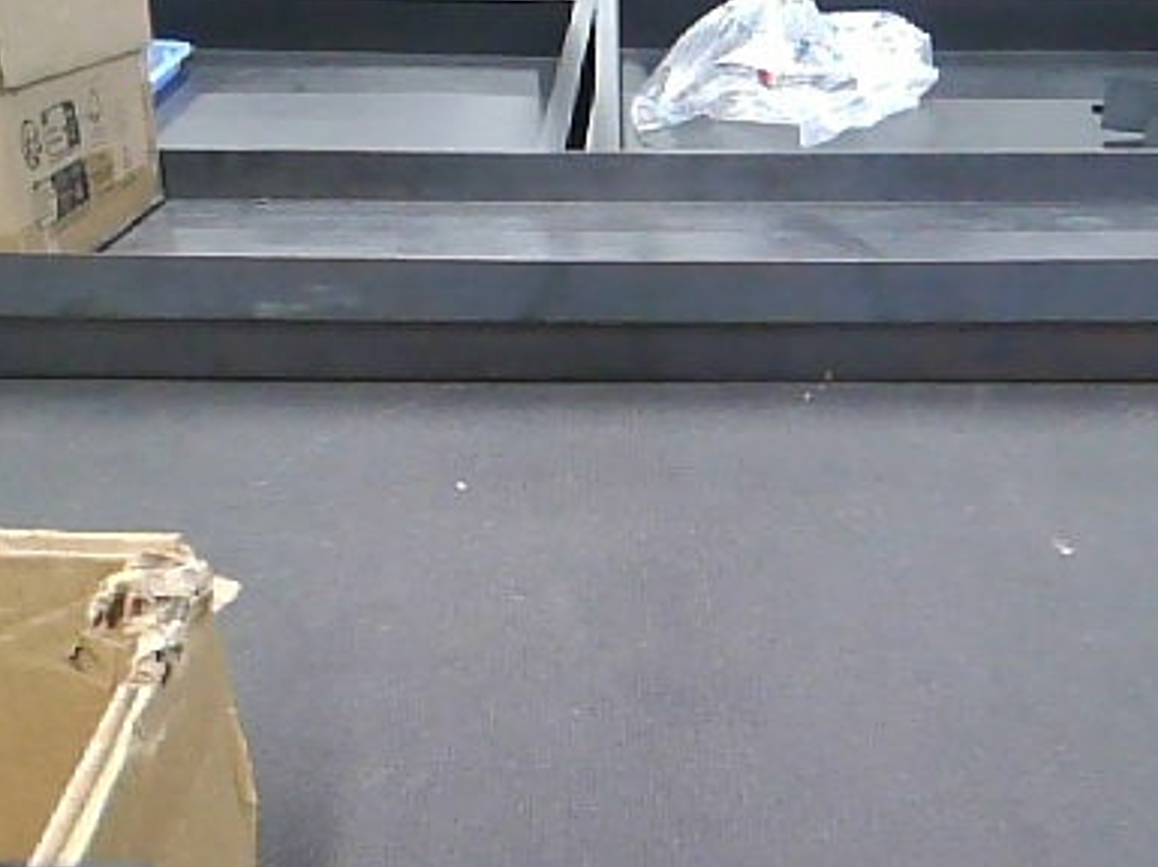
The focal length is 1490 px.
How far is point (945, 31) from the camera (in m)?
1.730
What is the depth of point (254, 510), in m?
0.755
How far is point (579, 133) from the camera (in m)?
1.427
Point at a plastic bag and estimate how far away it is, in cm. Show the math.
Position in the image: (777, 61)
Edge pixels: (667, 55), (934, 79)
Apparent size = sqrt((934 - 667)^2 + (79 - 55)^2) = 268 px
Physical size ≈ 27.7 cm
Distance = focal length * physical size / apparent size = 1490 * 27.7 / 268 = 154.0 cm
